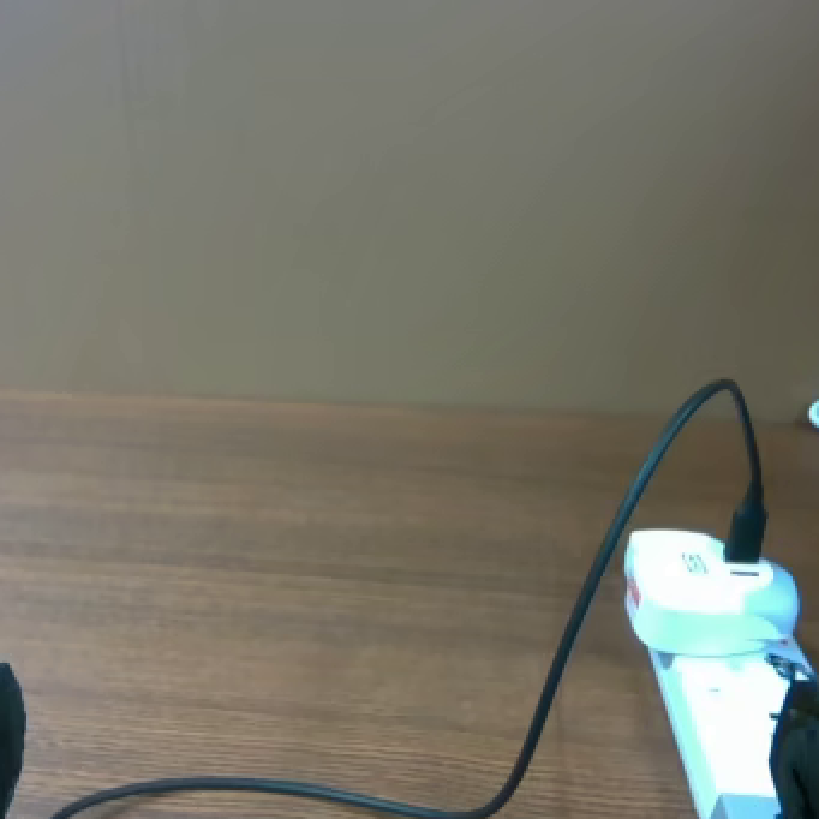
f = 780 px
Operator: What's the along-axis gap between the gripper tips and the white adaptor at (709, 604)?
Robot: 19.8 centimetres
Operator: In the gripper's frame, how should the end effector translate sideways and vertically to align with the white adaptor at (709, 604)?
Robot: 13.0 centimetres to the right, 13.3 centimetres down
